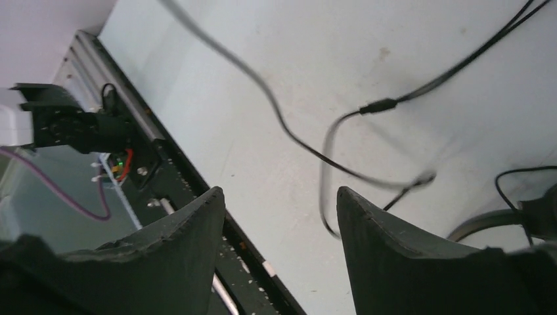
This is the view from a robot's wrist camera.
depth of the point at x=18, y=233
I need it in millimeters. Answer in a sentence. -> The point at x=18, y=233 lies at roughly 677mm from the camera.
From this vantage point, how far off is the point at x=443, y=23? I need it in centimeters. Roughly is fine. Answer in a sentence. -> The z-distance from the camera to the point at x=443, y=23 is 27cm.
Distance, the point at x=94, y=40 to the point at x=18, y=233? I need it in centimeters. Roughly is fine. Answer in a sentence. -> The estimated distance from the point at x=18, y=233 to the point at x=94, y=40 is 50cm.
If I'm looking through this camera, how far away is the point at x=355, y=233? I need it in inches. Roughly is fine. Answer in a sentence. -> The point at x=355, y=233 is at a depth of 4in.
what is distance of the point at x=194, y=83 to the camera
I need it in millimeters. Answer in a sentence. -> The point at x=194, y=83 is at a depth of 427mm.
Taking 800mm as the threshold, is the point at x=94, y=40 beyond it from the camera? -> no
